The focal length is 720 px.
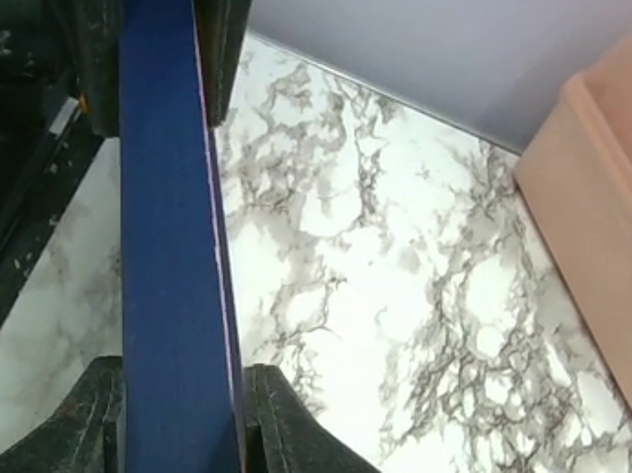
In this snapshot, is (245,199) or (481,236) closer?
(245,199)

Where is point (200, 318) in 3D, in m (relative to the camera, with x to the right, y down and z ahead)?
(-0.022, 0.015, 0.131)

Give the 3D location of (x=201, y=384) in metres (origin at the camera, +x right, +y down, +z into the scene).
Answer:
(-0.020, 0.026, 0.124)

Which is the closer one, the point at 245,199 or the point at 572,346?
the point at 245,199

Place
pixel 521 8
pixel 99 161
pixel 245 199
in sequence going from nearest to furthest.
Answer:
1. pixel 99 161
2. pixel 245 199
3. pixel 521 8

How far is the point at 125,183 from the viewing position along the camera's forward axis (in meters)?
0.15

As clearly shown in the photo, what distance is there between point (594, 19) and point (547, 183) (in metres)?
0.17

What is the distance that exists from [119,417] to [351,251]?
49.5 centimetres

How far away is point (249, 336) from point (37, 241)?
0.544 ft

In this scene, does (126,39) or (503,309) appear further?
(503,309)

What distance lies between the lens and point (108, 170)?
21.77 inches

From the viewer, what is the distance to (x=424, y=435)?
0.52 metres

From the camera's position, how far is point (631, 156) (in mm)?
607

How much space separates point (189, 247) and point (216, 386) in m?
0.03

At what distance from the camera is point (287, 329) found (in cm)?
53.1

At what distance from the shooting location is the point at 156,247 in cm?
14.0

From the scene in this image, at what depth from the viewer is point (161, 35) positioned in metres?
0.17

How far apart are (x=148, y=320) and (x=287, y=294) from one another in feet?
1.38

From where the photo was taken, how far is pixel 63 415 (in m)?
0.11

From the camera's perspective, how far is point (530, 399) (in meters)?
0.58

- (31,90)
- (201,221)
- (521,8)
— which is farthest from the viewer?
(521,8)

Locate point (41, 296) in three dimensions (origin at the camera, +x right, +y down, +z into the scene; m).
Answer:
(-0.186, 0.040, 0.466)

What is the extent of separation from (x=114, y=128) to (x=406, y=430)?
387 mm
